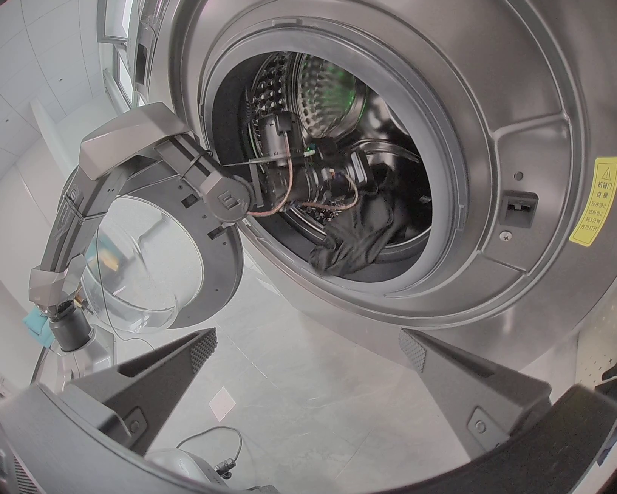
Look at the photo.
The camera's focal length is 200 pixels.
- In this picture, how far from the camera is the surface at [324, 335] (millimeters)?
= 569
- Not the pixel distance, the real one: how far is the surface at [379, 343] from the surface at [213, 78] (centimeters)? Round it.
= 49
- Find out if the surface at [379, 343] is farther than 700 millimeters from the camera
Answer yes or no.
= No.
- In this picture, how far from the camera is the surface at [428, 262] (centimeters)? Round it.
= 15
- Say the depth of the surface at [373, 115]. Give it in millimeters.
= 334
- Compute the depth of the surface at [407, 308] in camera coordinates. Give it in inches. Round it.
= 9
